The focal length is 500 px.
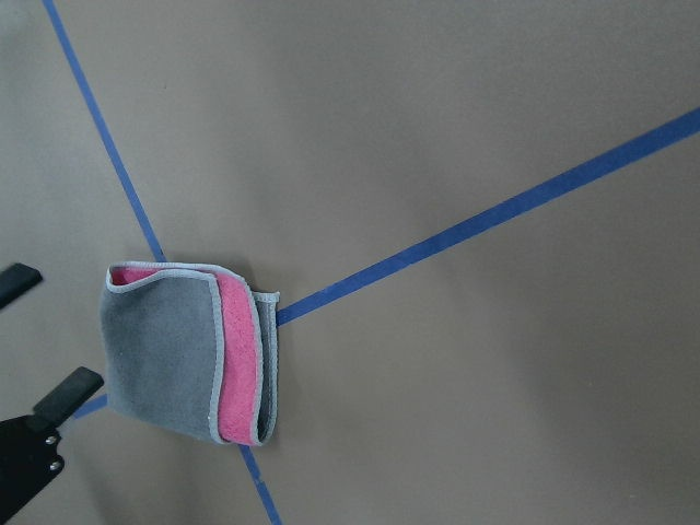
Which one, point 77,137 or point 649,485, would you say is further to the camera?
point 77,137

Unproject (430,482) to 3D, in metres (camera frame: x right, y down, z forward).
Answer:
(0.051, 0.141, 0.319)

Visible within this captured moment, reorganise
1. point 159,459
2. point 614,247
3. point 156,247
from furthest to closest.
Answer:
point 159,459 > point 156,247 > point 614,247

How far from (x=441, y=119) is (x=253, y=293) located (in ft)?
0.56

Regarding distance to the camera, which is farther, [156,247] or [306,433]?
[156,247]

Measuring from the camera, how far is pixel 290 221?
0.34 meters

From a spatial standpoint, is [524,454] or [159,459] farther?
[159,459]

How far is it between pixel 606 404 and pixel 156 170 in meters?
0.34

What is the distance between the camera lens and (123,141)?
394mm

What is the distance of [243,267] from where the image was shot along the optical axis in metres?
0.36

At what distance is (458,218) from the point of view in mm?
287

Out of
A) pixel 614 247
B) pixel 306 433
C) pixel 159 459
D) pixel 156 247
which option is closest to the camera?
pixel 614 247

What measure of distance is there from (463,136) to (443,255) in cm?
6.8

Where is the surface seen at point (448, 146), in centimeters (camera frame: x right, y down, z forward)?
(5.6, -6.5, 28.4)

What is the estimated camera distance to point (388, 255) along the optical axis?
0.31 m

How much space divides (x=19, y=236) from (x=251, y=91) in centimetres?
29.3

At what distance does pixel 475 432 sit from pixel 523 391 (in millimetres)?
41

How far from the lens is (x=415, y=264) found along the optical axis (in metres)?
0.30

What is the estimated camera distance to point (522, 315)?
0.28 meters

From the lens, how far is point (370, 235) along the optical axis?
31.3 centimetres

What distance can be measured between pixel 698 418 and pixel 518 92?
187 millimetres

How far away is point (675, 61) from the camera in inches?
9.17

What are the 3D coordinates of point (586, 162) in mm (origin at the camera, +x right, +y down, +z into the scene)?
(119, -50, 255)
